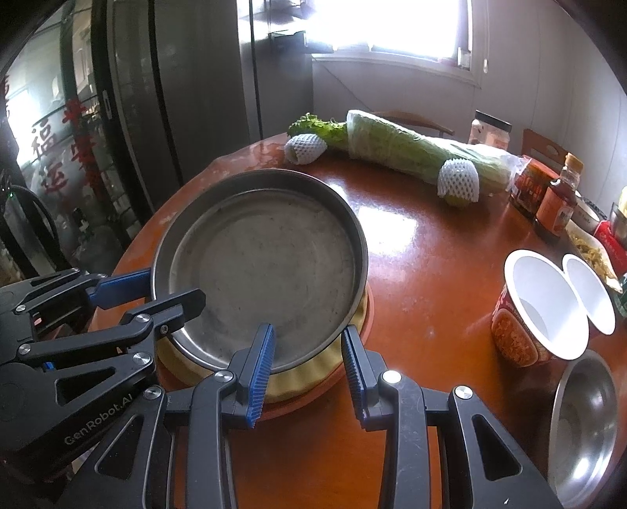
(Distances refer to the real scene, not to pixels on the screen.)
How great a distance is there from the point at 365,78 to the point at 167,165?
44.70 inches

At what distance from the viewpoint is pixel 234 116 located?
71.7 centimetres

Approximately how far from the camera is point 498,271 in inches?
8.15

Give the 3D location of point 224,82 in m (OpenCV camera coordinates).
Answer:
(-0.298, -0.649, 0.623)

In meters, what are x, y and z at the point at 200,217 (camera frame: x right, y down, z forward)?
(-0.082, -0.037, 0.165)

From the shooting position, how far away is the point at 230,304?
14.7cm

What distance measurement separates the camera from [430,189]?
0.324 meters

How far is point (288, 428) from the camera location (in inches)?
4.87

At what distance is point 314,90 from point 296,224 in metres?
1.333

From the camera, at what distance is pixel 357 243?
0.142 m

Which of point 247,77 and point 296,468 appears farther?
point 247,77

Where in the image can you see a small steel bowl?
(584, 430)

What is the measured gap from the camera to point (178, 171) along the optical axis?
40.12 inches

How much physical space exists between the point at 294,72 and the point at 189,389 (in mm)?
1231

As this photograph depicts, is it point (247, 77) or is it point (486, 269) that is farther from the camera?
point (247, 77)

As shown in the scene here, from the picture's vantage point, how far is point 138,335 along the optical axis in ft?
0.257

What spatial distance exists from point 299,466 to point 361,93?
1431mm

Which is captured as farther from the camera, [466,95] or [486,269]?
[466,95]
